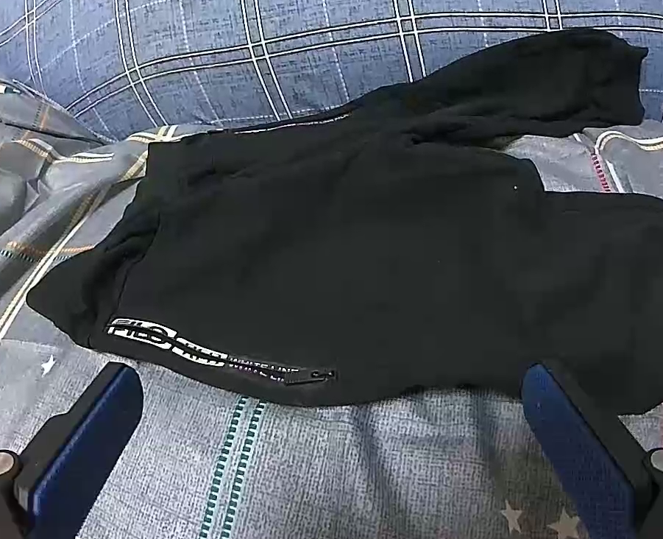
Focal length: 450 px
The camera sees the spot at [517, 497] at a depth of 17.6 centimetres.
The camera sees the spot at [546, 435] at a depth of 9.9 centimetres.
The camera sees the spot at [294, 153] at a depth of 34.1 centimetres.
